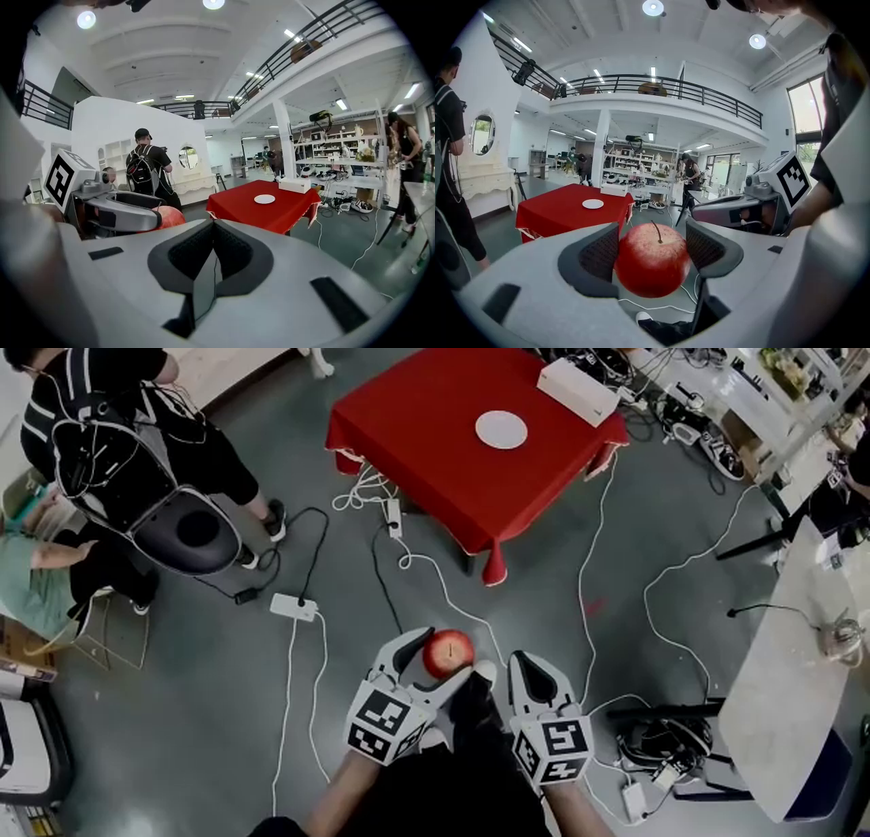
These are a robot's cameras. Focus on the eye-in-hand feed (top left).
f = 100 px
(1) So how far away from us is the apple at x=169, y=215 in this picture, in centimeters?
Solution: ~14.3 centimeters.
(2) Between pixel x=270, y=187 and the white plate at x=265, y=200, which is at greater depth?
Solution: Pixel x=270, y=187.
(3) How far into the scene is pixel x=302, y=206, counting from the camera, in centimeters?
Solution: ~56.7 centimeters.
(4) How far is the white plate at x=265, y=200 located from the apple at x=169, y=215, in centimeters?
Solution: ~73.0 centimeters.
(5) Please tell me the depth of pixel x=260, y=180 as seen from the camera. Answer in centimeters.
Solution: ~125.1 centimeters.
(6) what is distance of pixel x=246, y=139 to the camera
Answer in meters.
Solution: ~6.369 meters.
